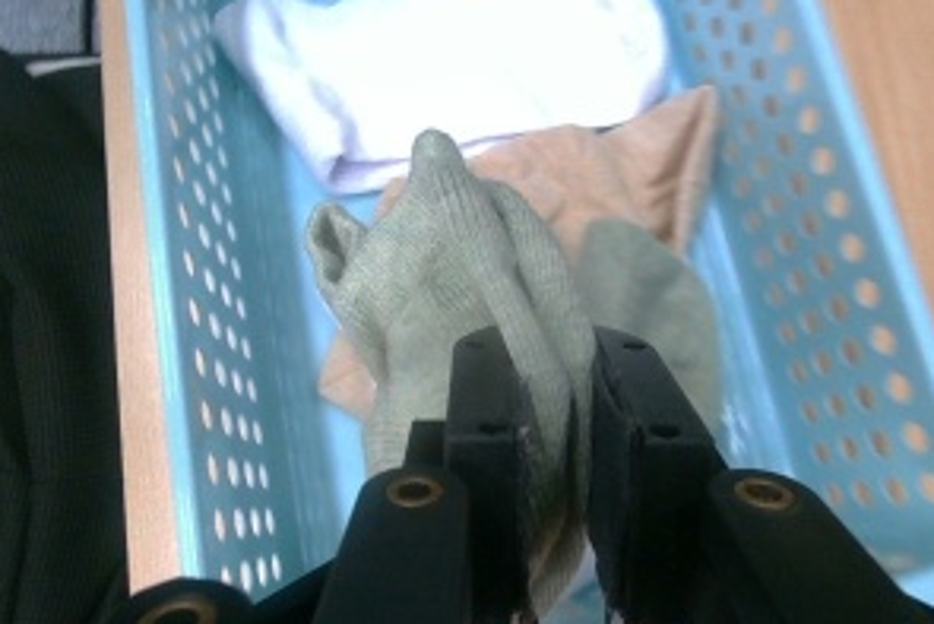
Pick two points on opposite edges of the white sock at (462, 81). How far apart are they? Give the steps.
True span ≈ 16.6 cm
Opposite edges: (262, 94), (666, 68)
Span in pixels = sqrt((666 - 262)^2 + (94 - 68)^2) = 405 px
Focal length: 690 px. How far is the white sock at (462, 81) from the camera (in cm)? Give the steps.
Distance from the camera = focal length * true span / span in pixels = 690 * 16.6 / 405 = 28.3 cm
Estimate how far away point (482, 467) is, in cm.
7.7
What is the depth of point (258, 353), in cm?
24.8
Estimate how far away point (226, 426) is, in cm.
20.3
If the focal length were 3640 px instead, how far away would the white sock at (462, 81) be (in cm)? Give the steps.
Distance from the camera = focal length * true span / span in pixels = 3640 * 16.6 / 405 = 149.2 cm
